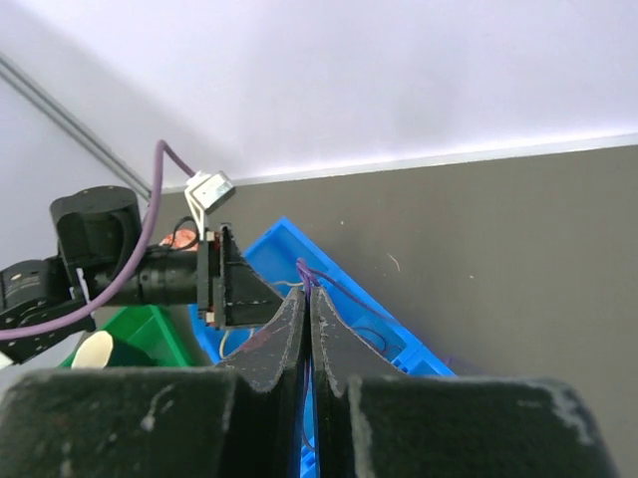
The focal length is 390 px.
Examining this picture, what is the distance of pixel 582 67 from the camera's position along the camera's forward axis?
0.530 metres

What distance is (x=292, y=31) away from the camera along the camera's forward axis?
1.944ft

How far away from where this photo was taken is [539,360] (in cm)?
47.1

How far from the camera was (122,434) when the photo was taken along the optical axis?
30mm

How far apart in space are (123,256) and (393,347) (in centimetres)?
36.5

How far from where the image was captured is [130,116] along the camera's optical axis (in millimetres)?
845

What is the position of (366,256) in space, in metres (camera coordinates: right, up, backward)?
(0.080, -0.024, -0.657)

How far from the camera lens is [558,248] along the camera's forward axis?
1.757 feet

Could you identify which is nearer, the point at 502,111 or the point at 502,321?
the point at 502,321

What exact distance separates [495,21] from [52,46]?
30.45 inches

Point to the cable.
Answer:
(338,286)

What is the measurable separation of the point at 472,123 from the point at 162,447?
2.330ft

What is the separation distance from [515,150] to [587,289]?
0.270m

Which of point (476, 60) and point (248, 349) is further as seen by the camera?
point (476, 60)

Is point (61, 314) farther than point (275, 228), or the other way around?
point (275, 228)

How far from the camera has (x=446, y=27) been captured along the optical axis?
0.532m

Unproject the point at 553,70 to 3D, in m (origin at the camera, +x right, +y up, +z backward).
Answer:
(0.330, 0.242, -0.543)

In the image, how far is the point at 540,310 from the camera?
19.75 inches
